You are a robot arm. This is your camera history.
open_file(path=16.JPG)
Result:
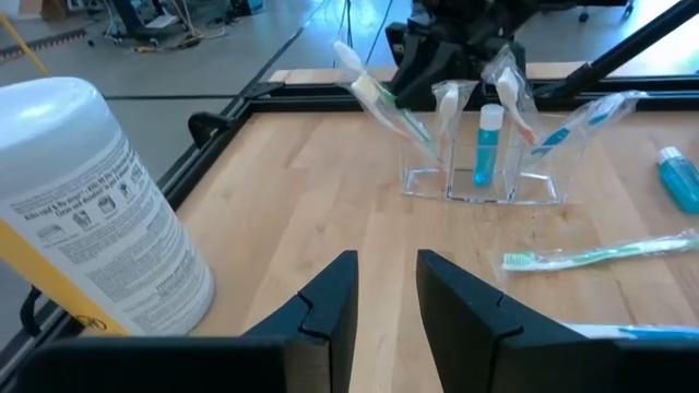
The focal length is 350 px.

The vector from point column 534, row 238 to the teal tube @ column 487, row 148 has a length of 11 cm.
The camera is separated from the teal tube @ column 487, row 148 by 39 cm.
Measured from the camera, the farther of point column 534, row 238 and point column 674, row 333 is point column 534, row 238.
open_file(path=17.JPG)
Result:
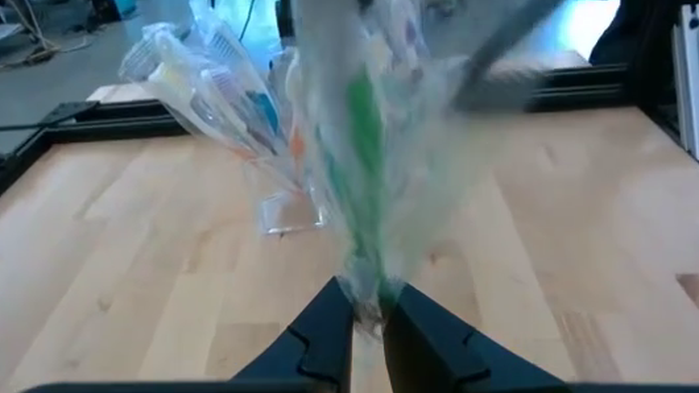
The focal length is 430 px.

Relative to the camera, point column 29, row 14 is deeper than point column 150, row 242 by 328 cm.
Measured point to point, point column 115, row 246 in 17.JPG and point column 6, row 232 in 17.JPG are 13 cm apart.
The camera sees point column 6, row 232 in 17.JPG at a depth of 40 cm.
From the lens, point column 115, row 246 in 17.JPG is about 37 cm away.
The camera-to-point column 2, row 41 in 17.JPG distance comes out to 367 cm.
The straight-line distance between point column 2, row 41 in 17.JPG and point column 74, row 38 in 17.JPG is 59 cm.
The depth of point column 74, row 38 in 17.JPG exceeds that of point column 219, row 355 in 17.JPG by 358 cm.
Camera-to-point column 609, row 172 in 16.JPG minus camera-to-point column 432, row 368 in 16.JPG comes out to 14 cm.
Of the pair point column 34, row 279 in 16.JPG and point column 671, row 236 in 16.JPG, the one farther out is point column 671, row 236 in 16.JPG.
